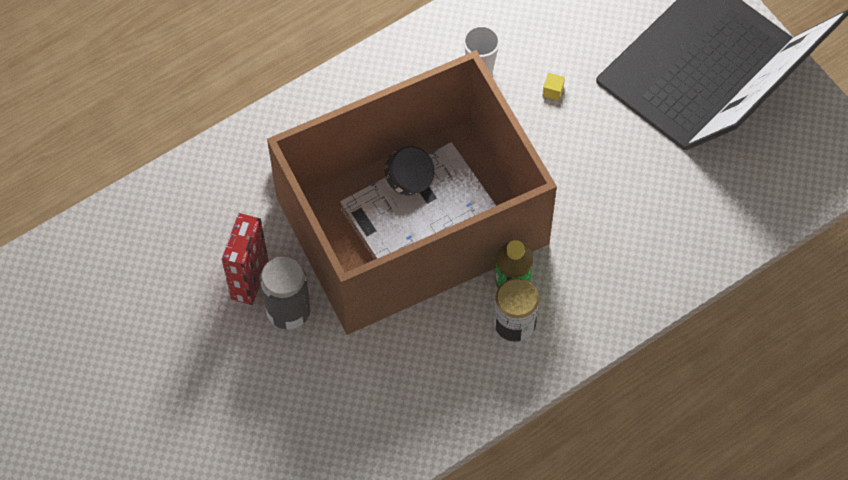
What's the range from the camera to the cup located at (483, 44)?
1. 6.0 m
2. 19.0 m
3. 10.7 m
4. 3.4 m

4

Compute the norm of the vector from the box located at (245, 258) to the cup located at (483, 44).
1. 0.6 m
2. 1.3 m
3. 2.5 m

1

How far off is the can located at (409, 170) from the spot at pixel (559, 136)?
1. 0.3 m
2. 0.2 m

1

What is the depth value of the box located at (245, 258)?
1. 3.1 m
2. 4.9 m

1

Tell me the distance from the viewpoint to the can located at (409, 170).
1. 1.9 m
2. 3.2 m

2

